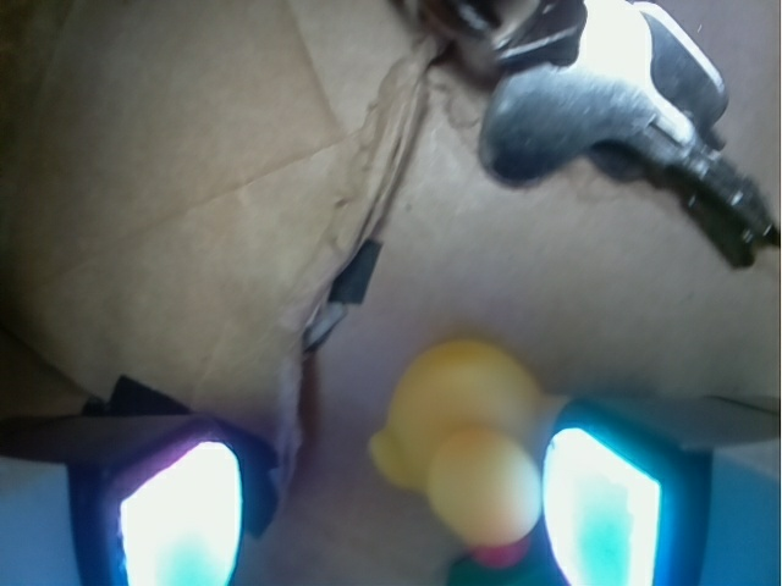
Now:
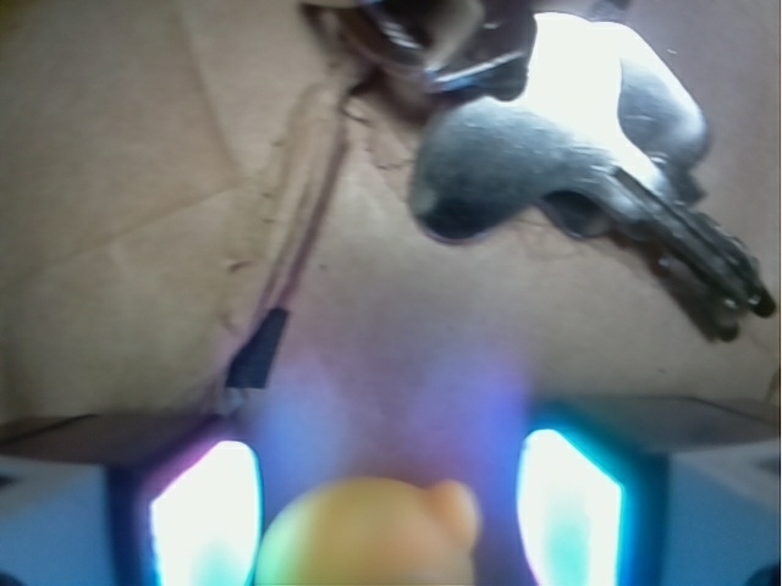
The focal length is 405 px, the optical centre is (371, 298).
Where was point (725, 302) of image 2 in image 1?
[743, 234]
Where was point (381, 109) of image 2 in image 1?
[456, 77]
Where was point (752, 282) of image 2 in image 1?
[764, 215]
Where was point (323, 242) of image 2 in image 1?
[407, 187]
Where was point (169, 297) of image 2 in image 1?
[285, 231]
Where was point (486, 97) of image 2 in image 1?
[543, 66]
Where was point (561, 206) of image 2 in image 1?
[606, 154]
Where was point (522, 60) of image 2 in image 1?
[574, 37]
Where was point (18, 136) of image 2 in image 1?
[154, 103]
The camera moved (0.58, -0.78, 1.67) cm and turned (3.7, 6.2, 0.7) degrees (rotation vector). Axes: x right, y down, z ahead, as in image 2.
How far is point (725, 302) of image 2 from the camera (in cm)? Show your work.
In image 1: (743, 234)
Lens distortion: too large to triangulate
Estimated depth ≈ 5.5 cm
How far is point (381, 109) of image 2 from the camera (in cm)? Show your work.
In image 1: (456, 77)
Lens distortion: small
With the camera's turn undone = (456, 77) rotated by (-3.7, -6.2, -0.7) degrees = (407, 112)
Parallax in x = 407 - 381 = 26 px
Pixels from centre = 407 - 371 = 36 px
Depth = (focal length × move right - pixels from centre × move ahead) / parallax = (405 × 0.58 - 36 × 1.67) / 26 = (234.9 - 60.12) / 26 = 174.78 / 26 = 6.7 cm
